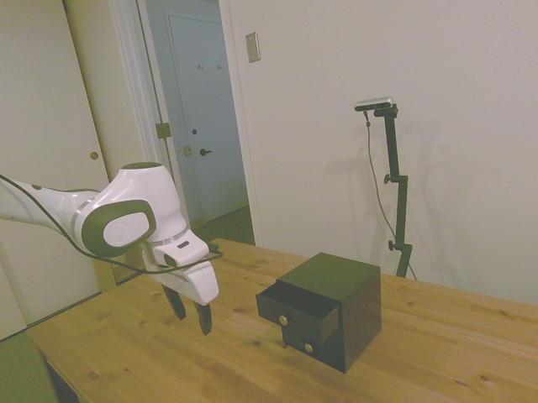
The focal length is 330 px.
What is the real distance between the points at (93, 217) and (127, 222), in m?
0.046
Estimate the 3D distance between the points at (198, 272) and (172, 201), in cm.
12.8
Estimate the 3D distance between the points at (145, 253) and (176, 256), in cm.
7.5
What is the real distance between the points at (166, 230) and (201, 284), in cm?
10.9
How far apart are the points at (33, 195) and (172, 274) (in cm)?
25.6
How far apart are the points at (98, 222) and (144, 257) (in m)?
0.216
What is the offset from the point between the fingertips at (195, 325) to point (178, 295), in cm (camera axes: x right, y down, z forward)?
-3.7, -5.9, 1.0
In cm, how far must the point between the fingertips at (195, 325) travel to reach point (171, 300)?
7.2
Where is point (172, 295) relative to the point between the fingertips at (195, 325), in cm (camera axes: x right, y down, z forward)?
-4.6, -6.0, 0.0
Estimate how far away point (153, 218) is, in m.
0.528
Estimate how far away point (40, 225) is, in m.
0.531
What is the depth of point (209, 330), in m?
0.645
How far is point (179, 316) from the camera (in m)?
0.696
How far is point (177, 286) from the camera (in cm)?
61.4
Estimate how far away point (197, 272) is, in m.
0.555
